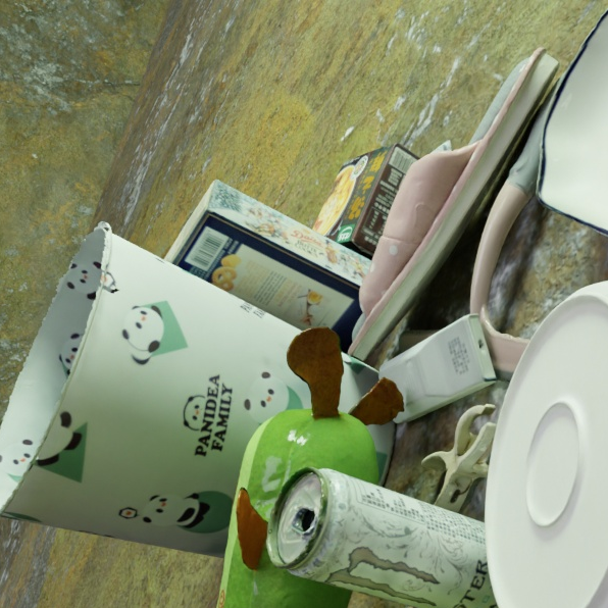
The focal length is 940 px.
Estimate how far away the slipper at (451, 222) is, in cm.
71.4
